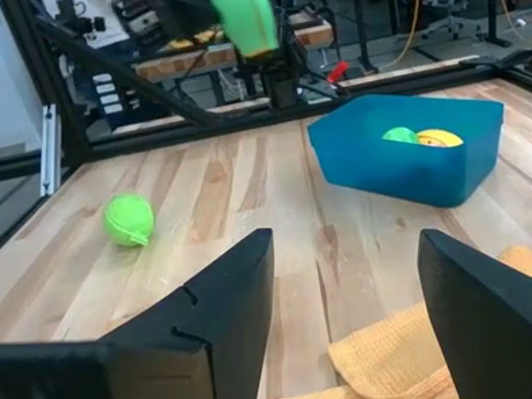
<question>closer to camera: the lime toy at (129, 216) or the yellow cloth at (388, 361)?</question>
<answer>yellow cloth</answer>
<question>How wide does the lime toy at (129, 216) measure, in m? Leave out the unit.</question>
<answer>0.048</answer>
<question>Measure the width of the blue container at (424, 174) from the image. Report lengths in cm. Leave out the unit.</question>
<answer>19.4</answer>
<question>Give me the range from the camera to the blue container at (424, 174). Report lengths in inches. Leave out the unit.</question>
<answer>16.3</answer>
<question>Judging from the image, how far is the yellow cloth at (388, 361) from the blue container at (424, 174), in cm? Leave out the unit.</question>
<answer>19.4</answer>
